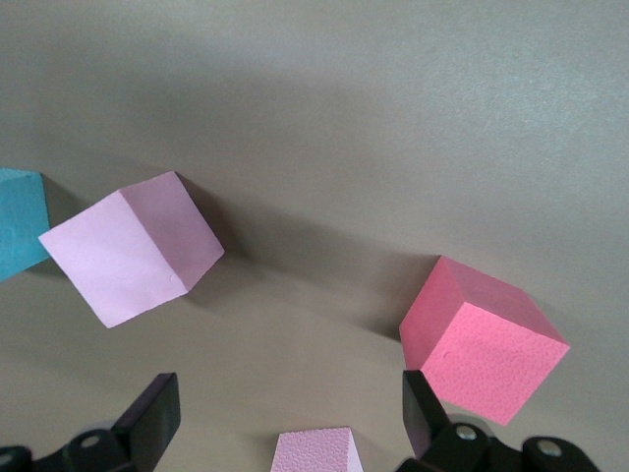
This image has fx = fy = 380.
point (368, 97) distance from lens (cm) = 21.1
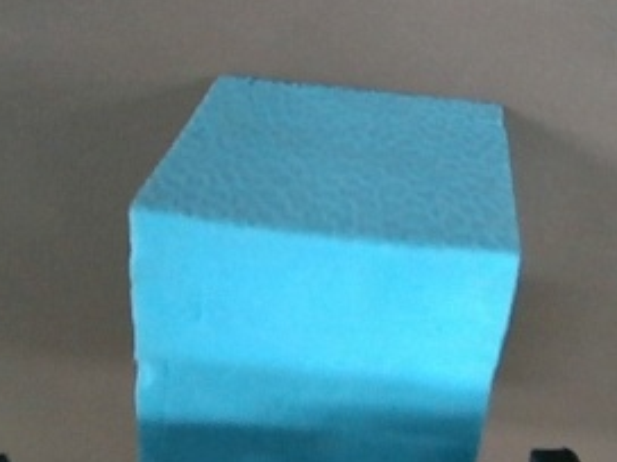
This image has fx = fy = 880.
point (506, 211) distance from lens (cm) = 13.6
